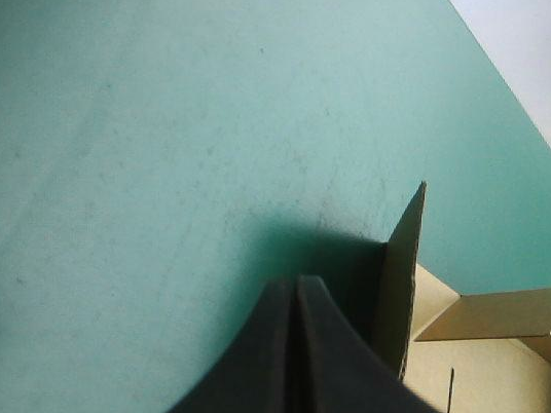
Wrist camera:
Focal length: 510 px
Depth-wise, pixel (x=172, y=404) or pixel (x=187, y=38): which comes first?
pixel (x=172, y=404)
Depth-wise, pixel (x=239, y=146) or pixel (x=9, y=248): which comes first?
pixel (x=9, y=248)
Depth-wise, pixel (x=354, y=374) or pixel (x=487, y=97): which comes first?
pixel (x=354, y=374)
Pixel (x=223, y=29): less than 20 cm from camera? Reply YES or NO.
NO
